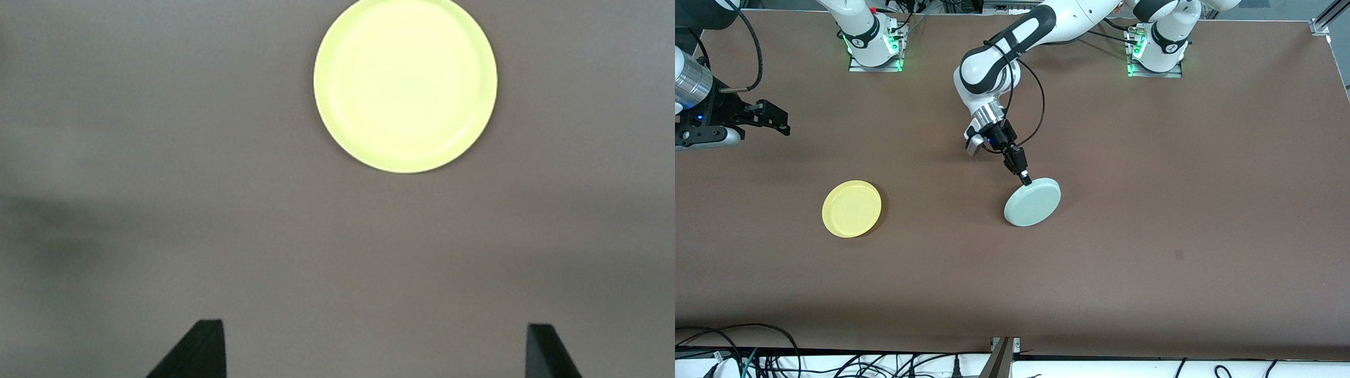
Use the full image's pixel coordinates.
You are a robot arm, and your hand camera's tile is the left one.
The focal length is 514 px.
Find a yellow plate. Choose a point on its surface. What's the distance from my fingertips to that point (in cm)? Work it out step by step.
Where the fingertips would meet: pixel (380, 336), depth ≈ 16.4 cm
Yellow plate: pixel (405, 81), depth ≈ 52.8 cm
Forward = object depth − fingertip depth = 52.8 − 16.4 = 36.4 cm
Right of the fingertips ≈ 0.1 cm
Down from the fingertips ≈ -13.1 cm
Straight-line distance = √(forward² + right² + down²) = √(36.4² + 0.1² + (-13.1)²) = 38.7 cm
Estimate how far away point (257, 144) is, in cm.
54.7
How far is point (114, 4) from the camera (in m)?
0.52
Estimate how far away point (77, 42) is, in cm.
53.0
